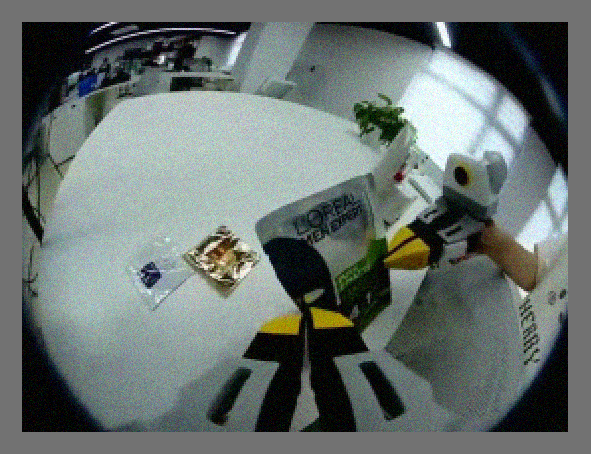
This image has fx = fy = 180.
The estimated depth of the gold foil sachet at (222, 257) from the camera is 6.9 inches.
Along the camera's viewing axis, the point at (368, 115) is 33.0 inches out.
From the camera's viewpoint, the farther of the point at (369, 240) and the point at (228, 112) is the point at (228, 112).
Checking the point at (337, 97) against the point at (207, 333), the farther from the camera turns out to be the point at (337, 97).
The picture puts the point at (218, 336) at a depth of 4.9 inches.
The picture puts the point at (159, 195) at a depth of 7.4 inches.
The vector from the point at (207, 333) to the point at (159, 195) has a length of 7.3 inches.
